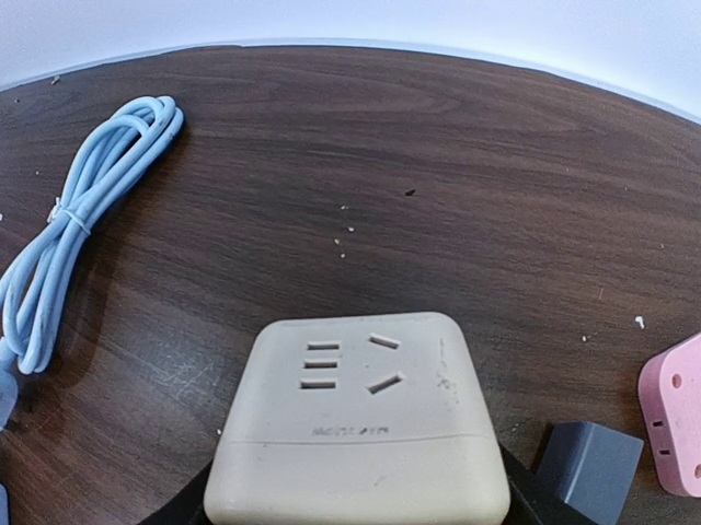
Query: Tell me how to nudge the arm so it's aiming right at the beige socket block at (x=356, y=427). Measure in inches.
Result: Left by 0.1 in, up by 1.2 in
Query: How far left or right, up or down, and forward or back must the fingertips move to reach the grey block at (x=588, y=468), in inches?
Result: Right by 2.7 in, down by 0.2 in, back by 0.4 in
